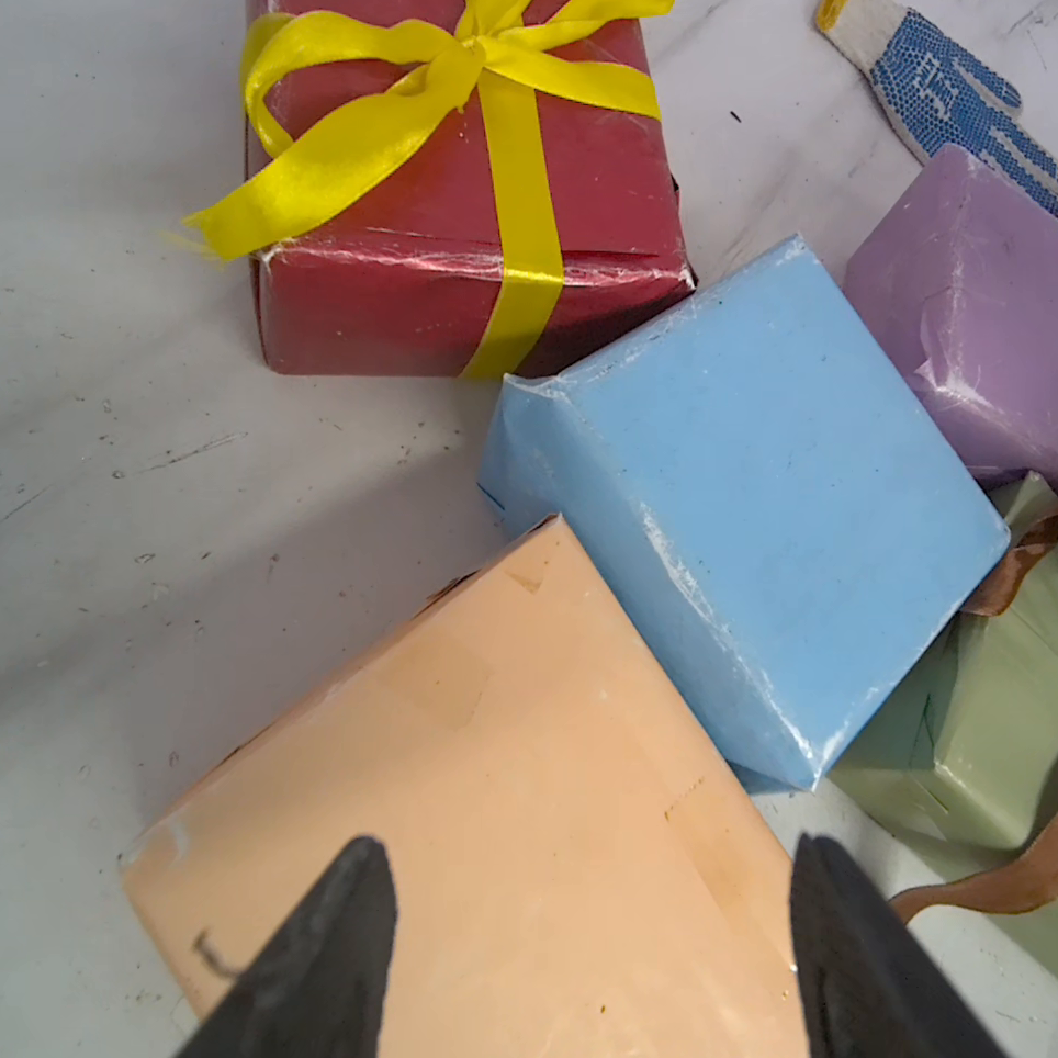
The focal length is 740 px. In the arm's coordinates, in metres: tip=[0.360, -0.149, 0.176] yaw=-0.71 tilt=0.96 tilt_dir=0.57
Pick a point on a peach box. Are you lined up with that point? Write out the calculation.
Peach box: at (505, 836)
Spot straight below the gripper: (456, 857)
Offset right in the image: about 0.012 m
Offset up in the image: about 0.003 m
Image right, in the arm's axes = (cos(yaw), sin(yaw)) = (cos(-0.71), sin(-0.71)) = (0.758, -0.652)
Image up, in the arm's axes = (-sin(yaw), cos(yaw)) = (0.652, 0.758)
Move = offset right * image right + offset up * image up = 0.012 * (0.758, -0.652) + 0.003 * (0.652, 0.758) = (0.011, -0.006) m
Target = tip + move = (0.360, -0.149) + (0.011, -0.006) = (0.371, -0.155) m
Distance to move = sqrt(0.011^2 + (-0.006)^2) = 0.013 m
Lined up (within 0.02 m)? 0.013 < 0.02, so yes
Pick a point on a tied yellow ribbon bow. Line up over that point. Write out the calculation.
Tied yellow ribbon bow: at (470, 57)
Spot straight below the gripper: (456, 857)
Offset right in the image: about -0.019 m
Offset up in the image: about 0.205 m
Image right, in the arm's axes = (cos(yaw), sin(yaw)) = (cos(-0.71), sin(-0.71)) = (0.758, -0.652)
Image up, in the arm's axes = (-sin(yaw), cos(yaw)) = (0.652, 0.758)
Move = offset right * image right + offset up * image up = -0.019 * (0.758, -0.652) + 0.205 * (0.652, 0.758) = (0.119, 0.168) m
Target = tip + move = (0.360, -0.149) + (0.119, 0.168) = (0.479, 0.019) m
Distance to move = sqrt(0.119^2 + 0.168^2) = 0.206 m
Already lined up (within 0.02 m)? 0.206 >= 0.02, so no
